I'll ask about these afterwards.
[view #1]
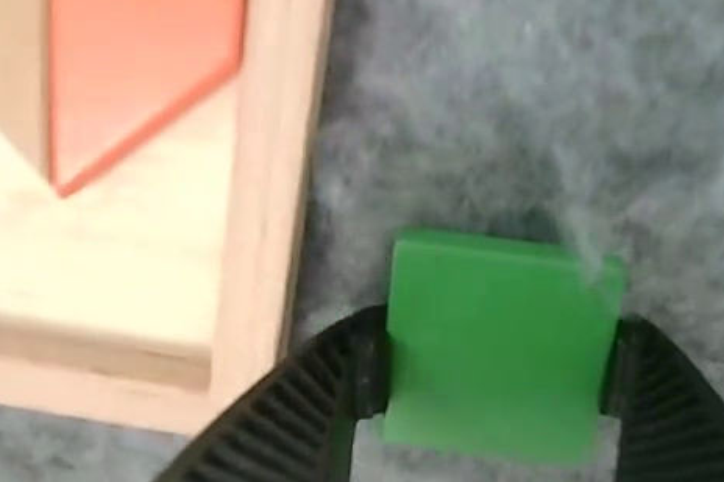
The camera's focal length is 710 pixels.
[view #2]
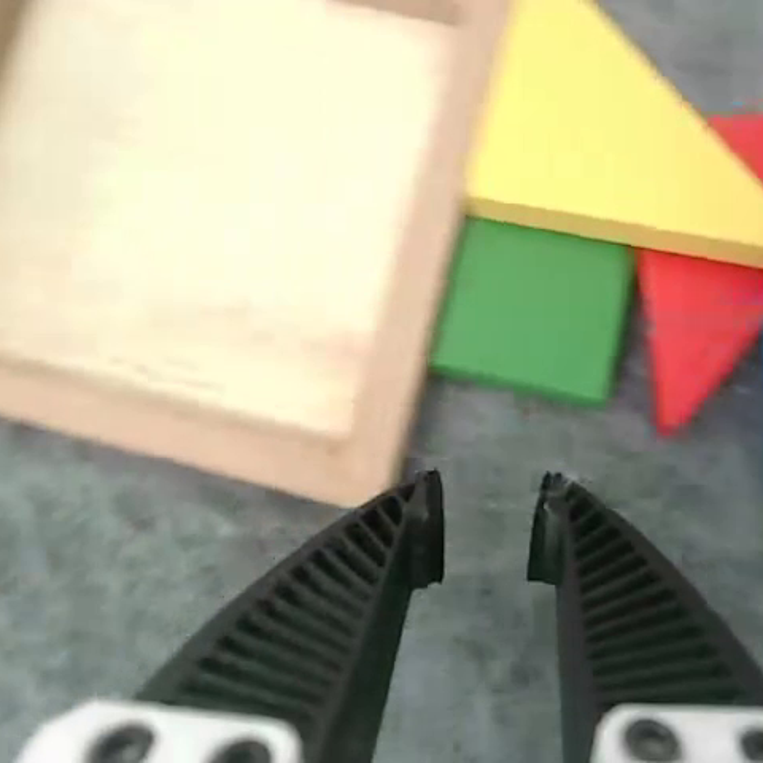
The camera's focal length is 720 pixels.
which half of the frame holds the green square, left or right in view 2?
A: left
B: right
B

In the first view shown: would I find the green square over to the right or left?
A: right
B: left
A

